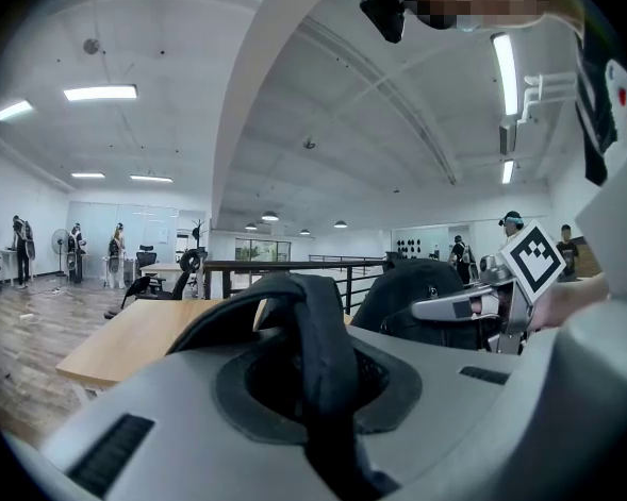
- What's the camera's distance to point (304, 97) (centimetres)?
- about 204.9 centimetres
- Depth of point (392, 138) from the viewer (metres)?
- about 2.894 metres
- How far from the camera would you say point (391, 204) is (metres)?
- about 5.904 metres
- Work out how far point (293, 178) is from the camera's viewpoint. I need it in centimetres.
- about 509.0 centimetres
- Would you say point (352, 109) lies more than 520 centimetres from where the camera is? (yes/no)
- no
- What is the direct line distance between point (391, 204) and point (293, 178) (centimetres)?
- about 395.0 centimetres
